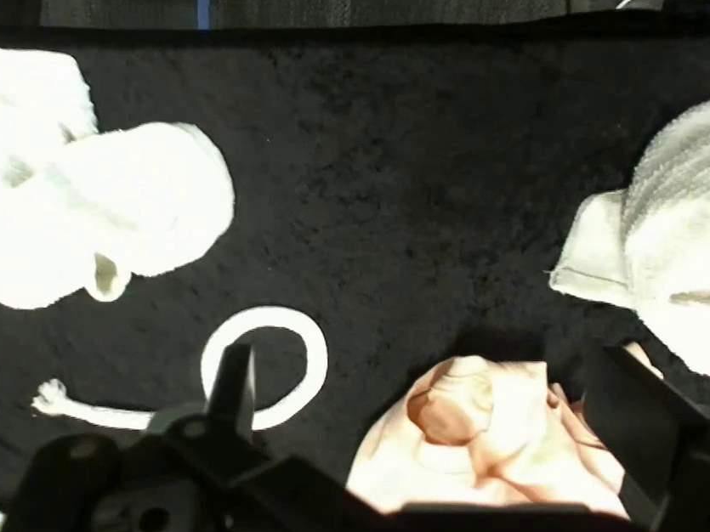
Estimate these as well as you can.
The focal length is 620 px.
1. Say which is nearer to the lens: point x=703, y=155 or point x=570, y=211. Use a full sentence.
In this photo, of point x=703, y=155 and point x=570, y=211, the one closer to the camera is point x=703, y=155.
2. the depth at point x=8, y=39? Tell me briefly.
The depth at point x=8, y=39 is 14.6 inches.
3. Depth-wise, which is further back, point x=173, y=500 or point x=665, y=225? Use a full sentence.
In this photo, of point x=173, y=500 and point x=665, y=225, the more distant one is point x=665, y=225.
4. I'm wondering how far point x=173, y=500 is from point x=303, y=432. Tell me briefly.
Point x=303, y=432 and point x=173, y=500 sit about 15.1 inches from each other.
5. what is distance of point x=303, y=432 to the camera
Tell me briefly.
Measured from the camera, point x=303, y=432 is 18.8 inches away.
6. Is point x=553, y=212 less than 30 inches from the camera? Return a boolean.
true
